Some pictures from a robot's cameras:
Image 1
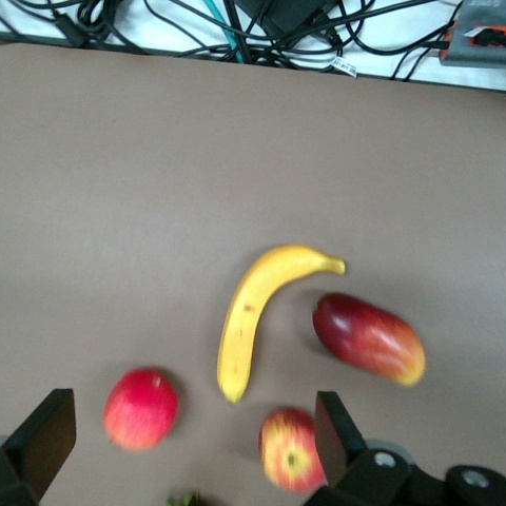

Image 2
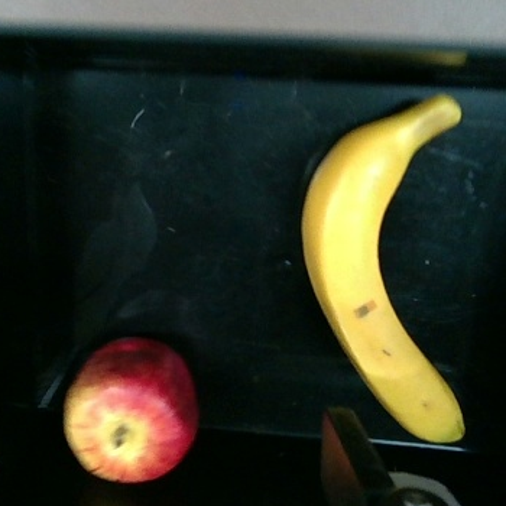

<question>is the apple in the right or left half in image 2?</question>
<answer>left</answer>
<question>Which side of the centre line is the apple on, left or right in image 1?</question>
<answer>left</answer>
